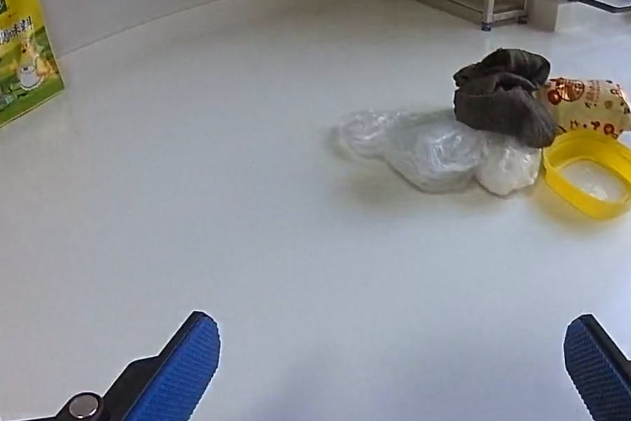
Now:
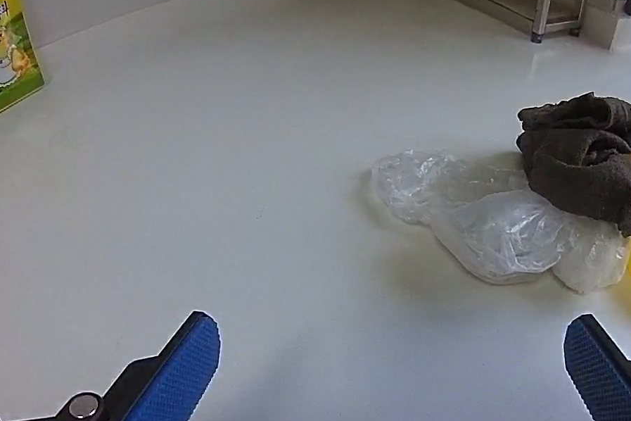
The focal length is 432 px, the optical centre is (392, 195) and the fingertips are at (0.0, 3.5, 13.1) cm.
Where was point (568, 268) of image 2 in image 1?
[486, 173]
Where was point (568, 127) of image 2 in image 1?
[484, 75]
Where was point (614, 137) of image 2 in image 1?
[517, 77]
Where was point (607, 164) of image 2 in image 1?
[507, 92]
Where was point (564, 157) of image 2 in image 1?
[477, 92]
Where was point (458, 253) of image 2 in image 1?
[404, 172]
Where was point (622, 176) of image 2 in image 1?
[518, 98]
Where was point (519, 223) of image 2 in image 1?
[441, 137]
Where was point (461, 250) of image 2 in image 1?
[406, 168]
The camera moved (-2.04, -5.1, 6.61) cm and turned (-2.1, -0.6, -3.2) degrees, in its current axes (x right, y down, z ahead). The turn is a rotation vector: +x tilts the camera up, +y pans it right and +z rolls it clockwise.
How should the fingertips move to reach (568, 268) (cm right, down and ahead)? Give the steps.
In image 1: (486, 173)
Lens distortion: large, but it has little effect on this depth
Without the rotation = (486, 173) rotated by (2.1, 0.6, 3.2) degrees = (493, 162)
Disparity in y = 162 - 268 = -106 px
Pixels from centre = 162 - 195 = -33 px
Depth = (focal length * move down - pixels from centre * move ahead) / disparity = (432 * (-5.1) - (-33) * 6.61) / (-106) = (-2203.2 - (-218.13)) / (-106) = -1985.07 / (-106) = 18.7 cm
Right of the camera ~ 8.2 cm
Down from the camera ~ 3.4 cm
From the fingertips = (right, down, depth) - fingertips = (8.2, 3.4, 18.7) - (0.0, 3.5, 13.1) = (8.2, -0.1, 5.6) cm
Between the fingers? no
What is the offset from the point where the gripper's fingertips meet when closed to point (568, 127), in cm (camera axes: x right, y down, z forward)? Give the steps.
In image 1: (484, 75)
Lens distortion: too large to triangulate
Depth ~ 20.0 cm
Right of the camera ~ 8.7 cm
Down from the camera ~ -3.4 cm
From the fingertips = (right, down, depth) - fingertips = (8.7, -3.4, 20.0) - (0.0, 3.5, 13.1) = (8.7, -6.9, 6.9) cm
Between the fingers? no
